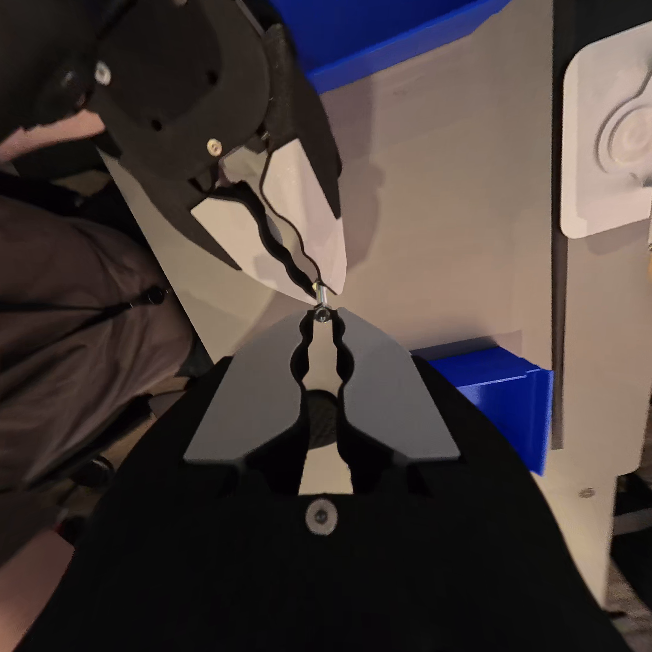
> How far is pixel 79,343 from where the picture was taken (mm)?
approximately 371 millimeters
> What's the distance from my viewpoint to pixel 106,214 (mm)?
approximately 521 millimeters
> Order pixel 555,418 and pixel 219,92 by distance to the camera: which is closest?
pixel 219,92
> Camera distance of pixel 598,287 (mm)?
approximately 438 millimeters
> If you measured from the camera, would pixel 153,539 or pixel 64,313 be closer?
pixel 153,539
